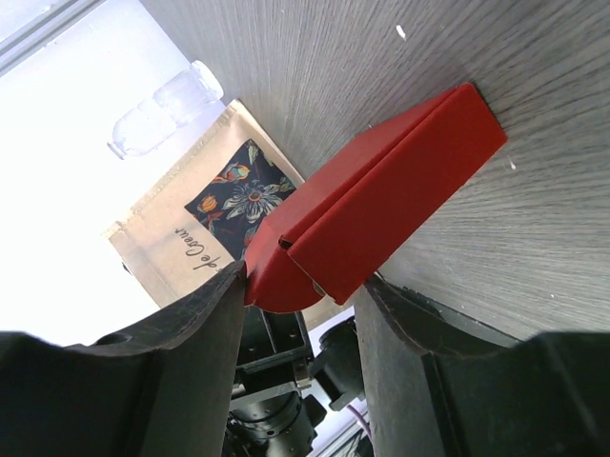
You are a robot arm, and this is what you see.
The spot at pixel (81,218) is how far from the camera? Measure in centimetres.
About 72.9 cm

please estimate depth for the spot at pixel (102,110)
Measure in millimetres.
About 729 mm

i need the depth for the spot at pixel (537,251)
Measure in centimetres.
About 15.2 cm

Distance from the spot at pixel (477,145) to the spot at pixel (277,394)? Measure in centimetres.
About 20.8 cm

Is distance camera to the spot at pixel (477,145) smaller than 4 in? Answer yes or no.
No

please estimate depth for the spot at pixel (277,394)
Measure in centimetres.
About 25.4 cm

